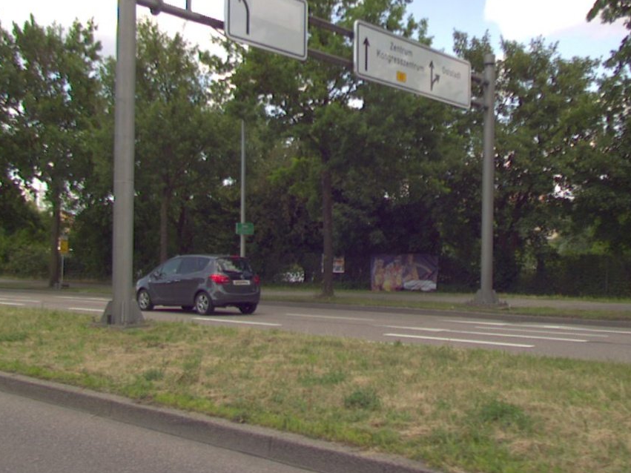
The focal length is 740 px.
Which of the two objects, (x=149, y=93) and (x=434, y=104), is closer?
(x=434, y=104)

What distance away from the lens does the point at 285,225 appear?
3461cm

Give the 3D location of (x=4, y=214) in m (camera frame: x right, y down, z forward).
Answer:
(-18.66, -1.26, 44.68)

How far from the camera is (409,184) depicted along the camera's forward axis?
25.7 m

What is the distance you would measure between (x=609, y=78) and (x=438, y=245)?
13735mm

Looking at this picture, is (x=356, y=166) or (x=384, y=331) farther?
(x=356, y=166)

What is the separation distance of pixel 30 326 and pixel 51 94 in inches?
1140

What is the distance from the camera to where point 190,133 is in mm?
29629

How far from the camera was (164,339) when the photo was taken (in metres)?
11.2

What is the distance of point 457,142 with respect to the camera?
2493cm

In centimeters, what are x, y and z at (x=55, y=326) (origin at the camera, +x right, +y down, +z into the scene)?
(-480, 161, 1373)

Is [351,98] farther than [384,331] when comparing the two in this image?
Yes

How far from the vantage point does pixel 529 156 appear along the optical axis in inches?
1149

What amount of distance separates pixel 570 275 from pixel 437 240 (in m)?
6.78

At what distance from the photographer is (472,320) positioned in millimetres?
19815

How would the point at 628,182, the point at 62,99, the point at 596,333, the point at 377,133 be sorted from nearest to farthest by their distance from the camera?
the point at 596,333, the point at 377,133, the point at 628,182, the point at 62,99

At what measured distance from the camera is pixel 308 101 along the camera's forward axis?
2226 centimetres

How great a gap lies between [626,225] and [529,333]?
19.6 meters

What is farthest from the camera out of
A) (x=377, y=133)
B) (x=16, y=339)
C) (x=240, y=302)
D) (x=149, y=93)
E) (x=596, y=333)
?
(x=149, y=93)

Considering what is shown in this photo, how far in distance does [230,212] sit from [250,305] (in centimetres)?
1948

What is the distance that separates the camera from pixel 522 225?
93.0 ft

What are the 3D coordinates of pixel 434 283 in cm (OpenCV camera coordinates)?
(529, 203, 3259)

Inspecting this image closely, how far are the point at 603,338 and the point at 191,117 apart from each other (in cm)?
2000
